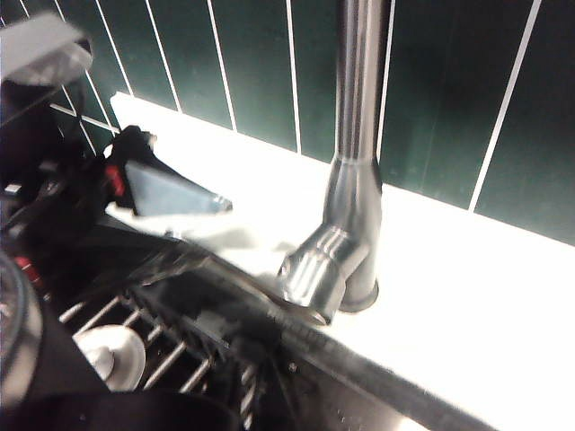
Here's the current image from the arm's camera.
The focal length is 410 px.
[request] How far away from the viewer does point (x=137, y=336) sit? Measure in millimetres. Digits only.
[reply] 381
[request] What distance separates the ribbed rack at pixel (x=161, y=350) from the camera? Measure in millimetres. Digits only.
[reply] 380
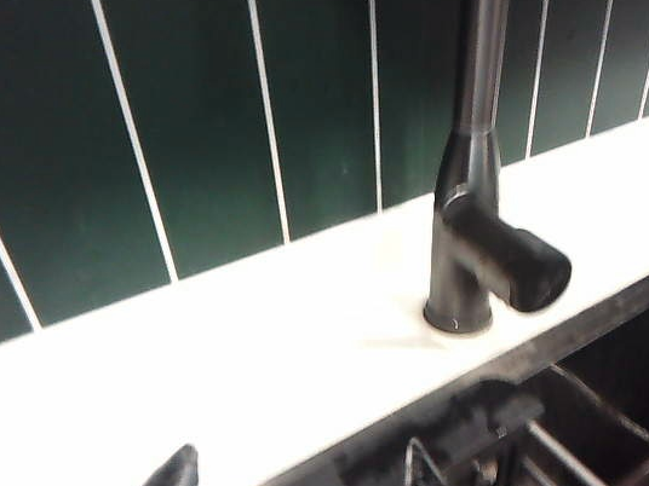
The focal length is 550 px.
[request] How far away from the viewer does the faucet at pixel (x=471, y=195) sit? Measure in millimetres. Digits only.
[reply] 319
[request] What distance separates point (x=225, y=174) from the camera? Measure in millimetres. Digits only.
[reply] 333
